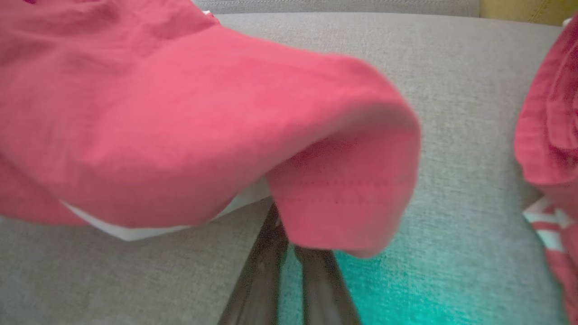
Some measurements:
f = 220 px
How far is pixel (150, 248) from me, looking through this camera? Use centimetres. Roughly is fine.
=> 10 centimetres
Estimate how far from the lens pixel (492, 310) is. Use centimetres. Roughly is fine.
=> 7 centimetres
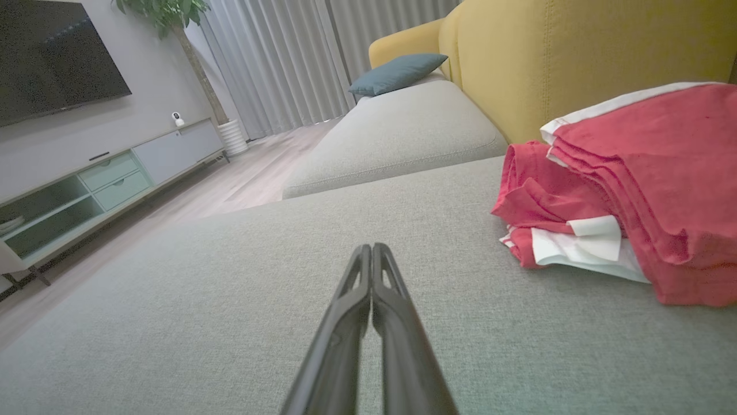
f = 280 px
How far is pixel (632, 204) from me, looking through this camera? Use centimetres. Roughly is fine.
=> 16 centimetres
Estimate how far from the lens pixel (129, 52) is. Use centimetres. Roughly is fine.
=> 246 centimetres
